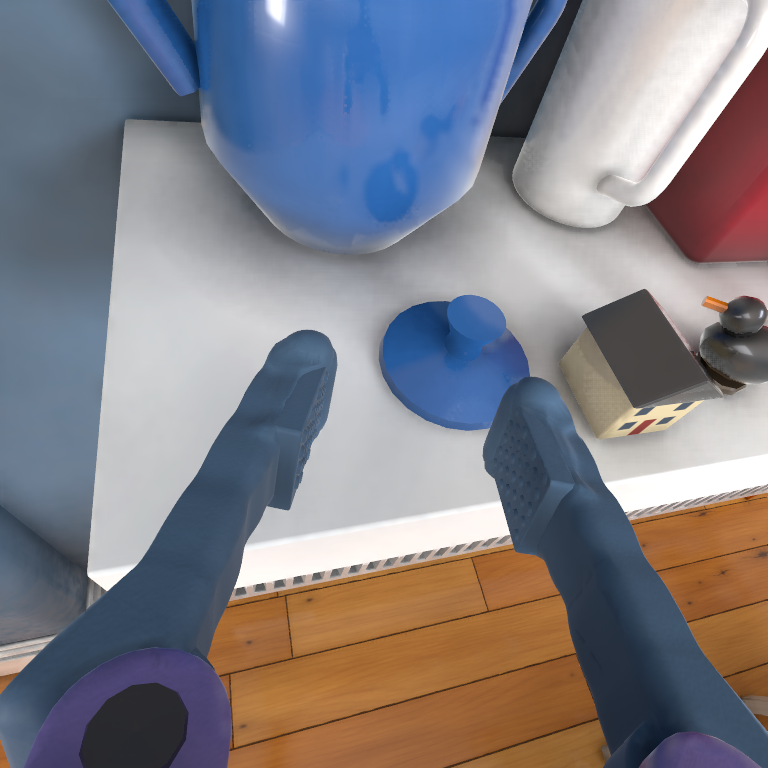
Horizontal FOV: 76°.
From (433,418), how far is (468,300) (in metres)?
0.049

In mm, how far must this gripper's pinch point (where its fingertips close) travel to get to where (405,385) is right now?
65

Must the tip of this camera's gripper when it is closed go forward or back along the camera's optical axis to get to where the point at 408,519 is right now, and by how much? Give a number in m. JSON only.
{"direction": "forward", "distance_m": 0.039}

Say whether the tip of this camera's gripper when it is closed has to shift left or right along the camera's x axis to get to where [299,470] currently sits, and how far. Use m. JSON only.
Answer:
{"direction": "left", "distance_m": 0.026}

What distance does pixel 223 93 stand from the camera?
178mm

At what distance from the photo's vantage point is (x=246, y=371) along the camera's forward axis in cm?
19.6

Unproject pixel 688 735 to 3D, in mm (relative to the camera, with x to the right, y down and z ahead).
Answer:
(37, 43, 60)

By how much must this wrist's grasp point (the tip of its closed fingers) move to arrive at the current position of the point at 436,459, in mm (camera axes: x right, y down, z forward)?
(12, 24, 54)

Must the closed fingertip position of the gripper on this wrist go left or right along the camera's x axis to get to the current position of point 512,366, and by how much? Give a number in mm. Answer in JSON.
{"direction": "right", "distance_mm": 47}

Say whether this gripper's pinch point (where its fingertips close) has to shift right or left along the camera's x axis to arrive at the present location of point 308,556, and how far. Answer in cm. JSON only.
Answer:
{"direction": "left", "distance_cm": 3.6}

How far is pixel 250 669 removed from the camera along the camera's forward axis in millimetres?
1002

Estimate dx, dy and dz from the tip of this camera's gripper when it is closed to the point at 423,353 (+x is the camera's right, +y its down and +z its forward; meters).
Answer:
(0.008, -0.018, 0.070)

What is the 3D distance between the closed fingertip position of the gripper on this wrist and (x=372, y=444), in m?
0.057

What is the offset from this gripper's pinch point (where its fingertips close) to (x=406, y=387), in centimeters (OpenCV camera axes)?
(0.1, -0.4, 6.4)

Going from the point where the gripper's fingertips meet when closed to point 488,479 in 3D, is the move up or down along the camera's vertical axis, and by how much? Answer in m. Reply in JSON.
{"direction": "down", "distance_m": 0.031}

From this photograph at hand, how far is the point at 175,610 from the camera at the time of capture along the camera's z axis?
62mm

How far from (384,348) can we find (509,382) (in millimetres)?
55

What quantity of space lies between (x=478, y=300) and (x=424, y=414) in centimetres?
5.1

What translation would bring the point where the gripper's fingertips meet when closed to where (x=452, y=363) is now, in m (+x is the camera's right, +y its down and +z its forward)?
(0.020, -0.014, 0.067)

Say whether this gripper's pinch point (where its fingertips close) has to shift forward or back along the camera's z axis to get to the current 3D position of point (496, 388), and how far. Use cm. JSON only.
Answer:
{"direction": "forward", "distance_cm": 6.9}
